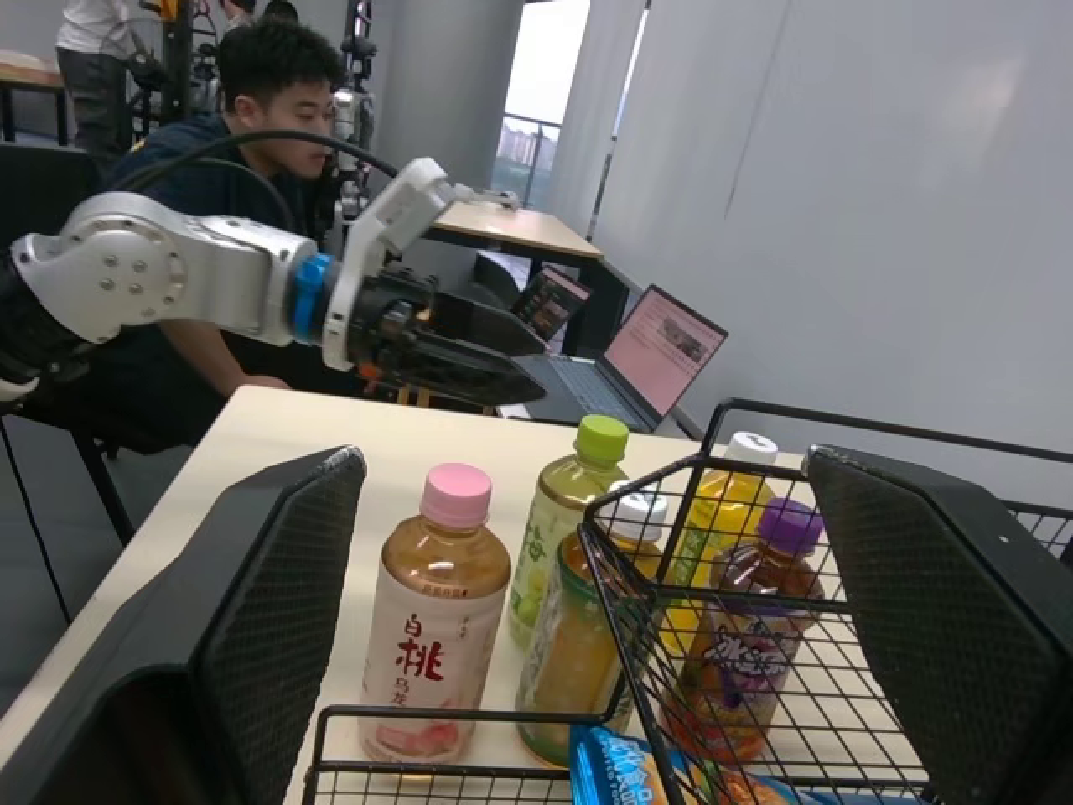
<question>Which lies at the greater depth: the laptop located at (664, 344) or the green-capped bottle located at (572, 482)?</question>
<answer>the laptop</answer>
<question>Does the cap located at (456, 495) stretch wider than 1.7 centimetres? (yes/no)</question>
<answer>yes</answer>
